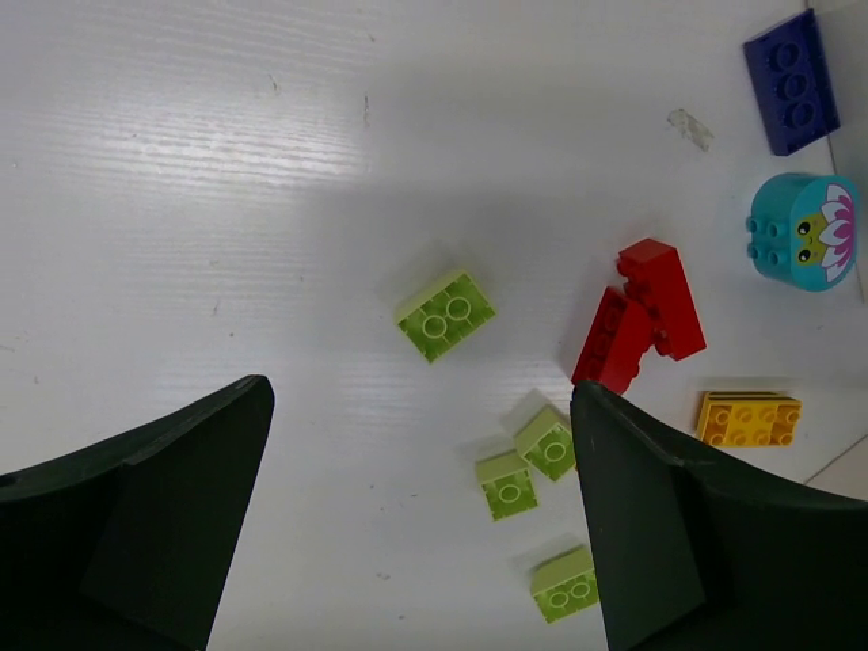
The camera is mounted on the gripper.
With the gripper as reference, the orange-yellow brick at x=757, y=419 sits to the right.
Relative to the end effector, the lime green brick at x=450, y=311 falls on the right.
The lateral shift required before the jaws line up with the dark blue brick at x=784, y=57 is 18.5 centimetres to the right.
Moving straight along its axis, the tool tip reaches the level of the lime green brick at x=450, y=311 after 10.9 centimetres.
